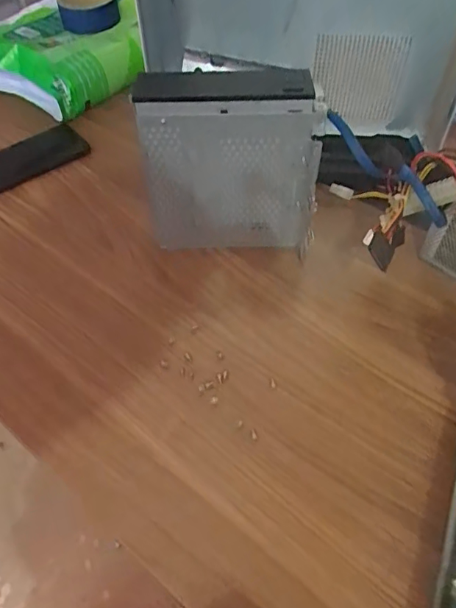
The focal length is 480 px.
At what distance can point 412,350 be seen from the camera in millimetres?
434

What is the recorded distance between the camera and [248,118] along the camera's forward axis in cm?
39.8

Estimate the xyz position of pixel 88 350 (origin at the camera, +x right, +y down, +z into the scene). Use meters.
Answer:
(-0.126, 0.042, 0.433)

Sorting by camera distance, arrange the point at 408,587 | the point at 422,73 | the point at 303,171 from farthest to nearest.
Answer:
1. the point at 422,73
2. the point at 303,171
3. the point at 408,587

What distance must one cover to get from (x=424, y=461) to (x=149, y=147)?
34.7 cm

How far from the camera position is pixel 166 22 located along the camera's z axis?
619 millimetres

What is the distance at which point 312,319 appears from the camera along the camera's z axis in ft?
1.501

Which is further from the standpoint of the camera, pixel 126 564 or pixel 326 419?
pixel 126 564

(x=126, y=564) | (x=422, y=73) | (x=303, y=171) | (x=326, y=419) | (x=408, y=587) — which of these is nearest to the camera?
(x=408, y=587)

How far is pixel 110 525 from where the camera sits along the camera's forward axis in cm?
33.7

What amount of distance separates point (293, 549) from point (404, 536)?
0.258ft

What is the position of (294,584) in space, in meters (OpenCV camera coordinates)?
(0.044, 0.184, 0.314)

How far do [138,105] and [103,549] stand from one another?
93.8cm

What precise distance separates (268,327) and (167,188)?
167 millimetres

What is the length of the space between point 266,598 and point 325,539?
5.5 centimetres

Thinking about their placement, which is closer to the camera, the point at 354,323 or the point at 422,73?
the point at 354,323

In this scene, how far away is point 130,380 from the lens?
1.355 feet

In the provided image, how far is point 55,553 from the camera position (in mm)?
997

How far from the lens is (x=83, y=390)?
1.335 ft

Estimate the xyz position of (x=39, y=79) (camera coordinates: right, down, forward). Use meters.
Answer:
(-0.276, -0.329, 0.700)

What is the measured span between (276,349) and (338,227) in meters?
0.186

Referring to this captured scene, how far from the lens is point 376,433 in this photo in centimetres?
38.1
